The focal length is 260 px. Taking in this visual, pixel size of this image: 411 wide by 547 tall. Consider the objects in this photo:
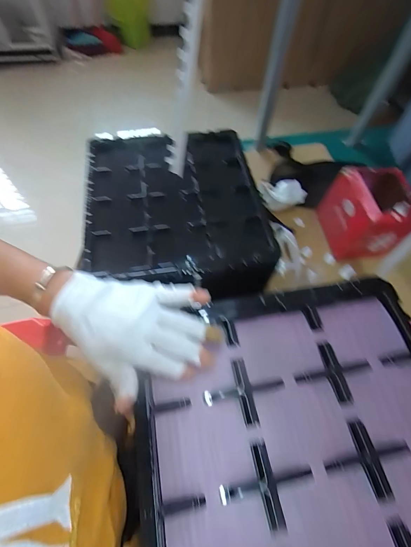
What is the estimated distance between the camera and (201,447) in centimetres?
25.9

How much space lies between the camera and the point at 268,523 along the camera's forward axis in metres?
0.229

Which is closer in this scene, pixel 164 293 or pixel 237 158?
pixel 164 293

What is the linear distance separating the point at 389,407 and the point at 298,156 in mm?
665

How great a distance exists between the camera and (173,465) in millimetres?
251

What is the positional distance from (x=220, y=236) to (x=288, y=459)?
33.1cm

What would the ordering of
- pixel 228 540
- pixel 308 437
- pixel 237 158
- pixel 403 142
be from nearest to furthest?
pixel 228 540 < pixel 308 437 < pixel 237 158 < pixel 403 142

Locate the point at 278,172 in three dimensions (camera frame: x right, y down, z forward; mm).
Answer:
(208, -289, 745)

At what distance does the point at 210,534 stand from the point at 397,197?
2.040ft

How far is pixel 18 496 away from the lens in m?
0.148

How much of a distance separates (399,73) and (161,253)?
0.800 m

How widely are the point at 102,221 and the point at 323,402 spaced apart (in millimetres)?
441

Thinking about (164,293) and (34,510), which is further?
(164,293)

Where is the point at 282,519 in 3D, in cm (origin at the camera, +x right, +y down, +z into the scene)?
(6.7, 21.6, 22.9)

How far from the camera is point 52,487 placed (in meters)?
0.169

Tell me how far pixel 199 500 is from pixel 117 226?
40.5 cm

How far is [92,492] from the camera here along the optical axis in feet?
0.697

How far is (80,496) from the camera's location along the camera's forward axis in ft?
0.636

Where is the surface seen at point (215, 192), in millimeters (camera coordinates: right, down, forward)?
(21, -161, 521)

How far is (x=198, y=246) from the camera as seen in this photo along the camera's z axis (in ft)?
1.512

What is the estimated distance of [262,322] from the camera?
319mm

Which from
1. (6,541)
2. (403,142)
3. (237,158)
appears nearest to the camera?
(6,541)
